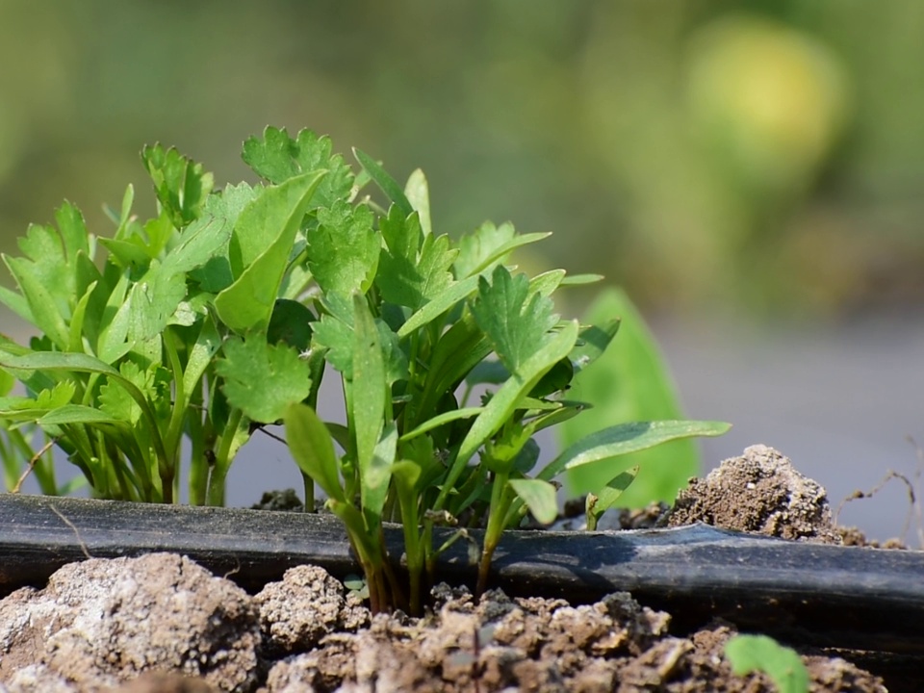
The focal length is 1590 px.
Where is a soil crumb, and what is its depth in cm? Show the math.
Location: (757, 500)
Endpoints: (680, 491), (830, 508)
Span in pixels = √((830 - 680)² + (508 - 491)²) = 151 px
Physical span ≈ 2.5 cm
Depth = focal length × physical span / span in pixels = 1590 × 2.5 / 151 = 26.3 cm
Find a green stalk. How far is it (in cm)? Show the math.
Location: (493, 526)
Endpoints: (479, 593), (504, 473)
Span in pixels = √((504 - 479)² + (593 - 473)²) = 123 px
Physical span ≈ 1.8 cm
Depth = focal length × physical span / span in pixels = 1590 × 1.8 / 123 = 23.3 cm
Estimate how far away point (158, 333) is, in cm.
24.2
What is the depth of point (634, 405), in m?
0.342
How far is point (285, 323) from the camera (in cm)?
25.1
